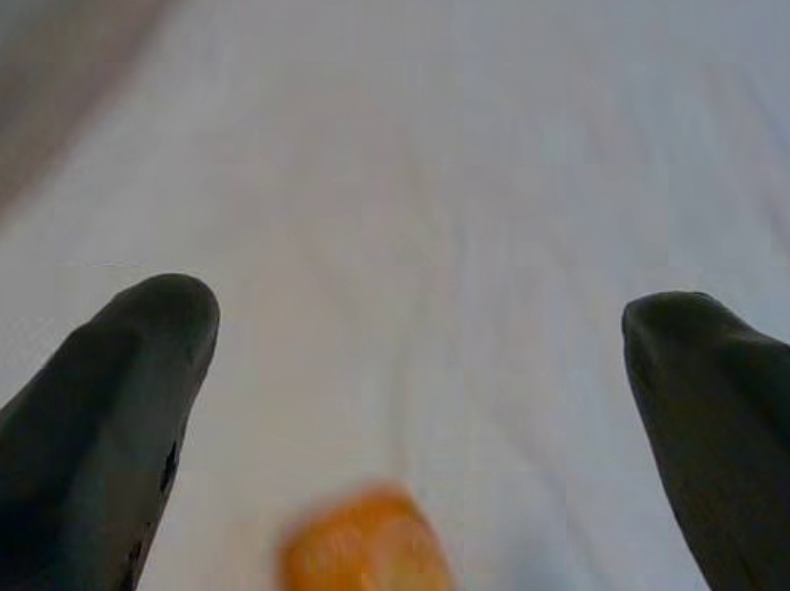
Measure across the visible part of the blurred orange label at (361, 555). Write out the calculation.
True size: about 6.5 cm
Edge pixels: (279, 555), (443, 555)
Size in pixels = 443 - 279 = 164 px
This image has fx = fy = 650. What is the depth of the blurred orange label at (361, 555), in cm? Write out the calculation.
Distance from the camera = focal length * true size / size in pixels = 650 * 6.5 / 164 = 25.8 cm
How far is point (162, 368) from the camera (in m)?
0.078
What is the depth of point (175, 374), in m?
0.083
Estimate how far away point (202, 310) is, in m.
0.097
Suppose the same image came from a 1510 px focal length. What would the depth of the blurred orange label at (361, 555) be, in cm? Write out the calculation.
Distance from the camera = focal length * true size / size in pixels = 1510 * 6.5 / 164 = 59.8 cm
